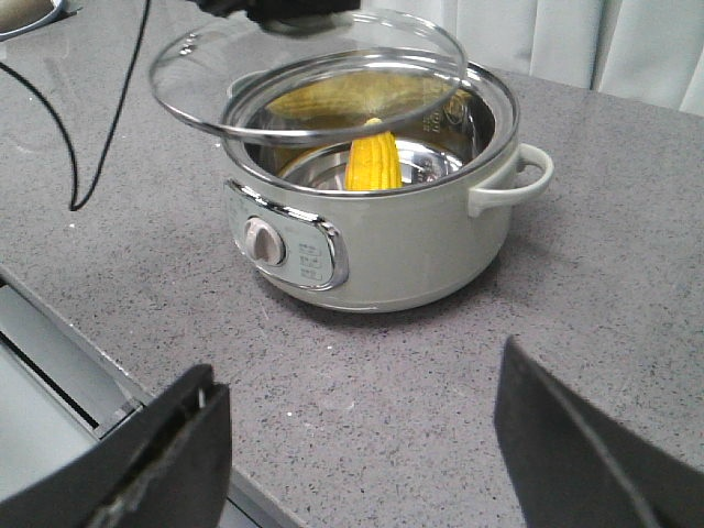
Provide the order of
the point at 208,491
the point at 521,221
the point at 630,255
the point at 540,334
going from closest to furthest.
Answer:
the point at 208,491 → the point at 540,334 → the point at 630,255 → the point at 521,221

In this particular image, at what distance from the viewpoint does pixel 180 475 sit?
9.0 cm

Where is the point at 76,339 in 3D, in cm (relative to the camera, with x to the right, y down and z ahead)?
(-23.4, 7.6, 46.9)

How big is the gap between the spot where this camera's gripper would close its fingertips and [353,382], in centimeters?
29.6

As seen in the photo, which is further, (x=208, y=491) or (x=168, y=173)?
(x=168, y=173)

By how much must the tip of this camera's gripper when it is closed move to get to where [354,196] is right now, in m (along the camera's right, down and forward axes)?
(0.001, -0.068, 0.239)

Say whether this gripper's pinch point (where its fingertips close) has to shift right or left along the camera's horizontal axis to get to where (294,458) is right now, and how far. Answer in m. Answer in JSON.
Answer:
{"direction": "left", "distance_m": 0.039}

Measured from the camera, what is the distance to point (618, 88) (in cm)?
69.7

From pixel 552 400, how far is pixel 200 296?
16.82 inches

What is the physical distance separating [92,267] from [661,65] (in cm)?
67.7

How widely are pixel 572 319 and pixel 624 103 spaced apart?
385 millimetres

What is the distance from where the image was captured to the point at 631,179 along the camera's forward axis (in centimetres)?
57.0

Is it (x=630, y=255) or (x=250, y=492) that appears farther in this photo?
(x=630, y=255)

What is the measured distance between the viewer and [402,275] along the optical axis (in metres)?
0.398

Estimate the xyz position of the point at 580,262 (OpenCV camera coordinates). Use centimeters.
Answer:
(20.6, 1.0, 48.5)

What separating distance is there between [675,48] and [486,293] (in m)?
0.416

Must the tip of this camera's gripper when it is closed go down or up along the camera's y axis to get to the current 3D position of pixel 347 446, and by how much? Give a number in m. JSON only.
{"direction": "down", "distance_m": 0.100}

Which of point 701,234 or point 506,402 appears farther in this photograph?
point 701,234

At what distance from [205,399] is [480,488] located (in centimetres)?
29.1

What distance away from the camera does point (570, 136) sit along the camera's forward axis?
0.639 m

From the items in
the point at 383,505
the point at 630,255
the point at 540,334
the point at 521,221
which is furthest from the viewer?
the point at 521,221

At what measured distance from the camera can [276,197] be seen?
37.8 centimetres

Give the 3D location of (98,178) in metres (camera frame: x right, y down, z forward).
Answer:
(-0.293, -0.085, 0.638)

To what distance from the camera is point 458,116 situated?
1.616ft

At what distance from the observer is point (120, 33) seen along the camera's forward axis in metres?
0.995

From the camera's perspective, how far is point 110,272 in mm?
516

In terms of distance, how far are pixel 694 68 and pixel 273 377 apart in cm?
60.0
